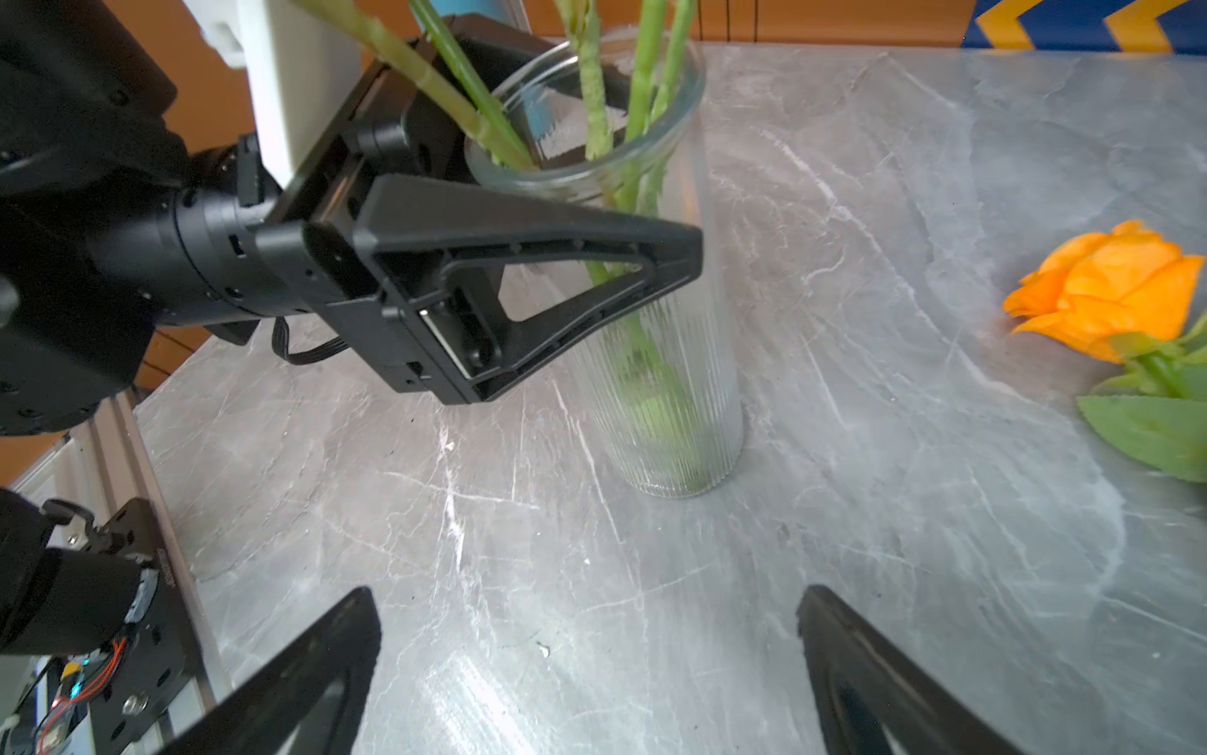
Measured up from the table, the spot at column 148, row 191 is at 218 millimetres.
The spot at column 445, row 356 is 177 millimetres above the table.
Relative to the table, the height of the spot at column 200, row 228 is 209 millimetres.
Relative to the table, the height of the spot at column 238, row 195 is 212 millimetres.
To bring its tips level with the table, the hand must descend 157 millimetres.
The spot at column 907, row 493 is 0 millimetres above the table.
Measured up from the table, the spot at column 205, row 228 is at 209 millimetres.
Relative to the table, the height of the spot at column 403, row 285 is 201 millimetres.
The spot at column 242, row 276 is 196 millimetres above the table.
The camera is 258 millimetres above the table.
